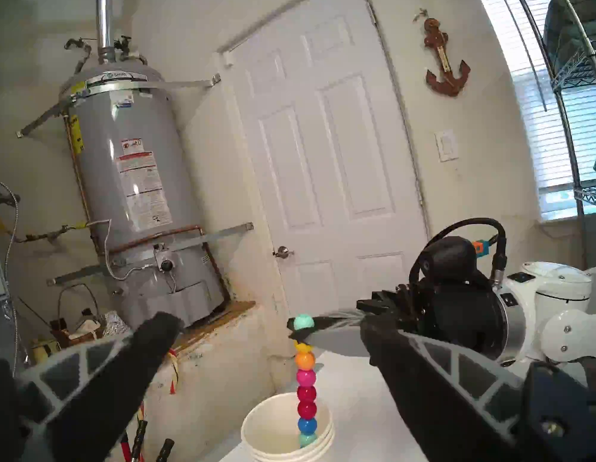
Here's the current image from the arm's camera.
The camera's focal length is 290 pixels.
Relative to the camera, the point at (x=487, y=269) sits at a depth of 113 cm.
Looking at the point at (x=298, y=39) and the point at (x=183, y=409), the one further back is the point at (x=298, y=39).
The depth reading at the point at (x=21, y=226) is 128 cm.
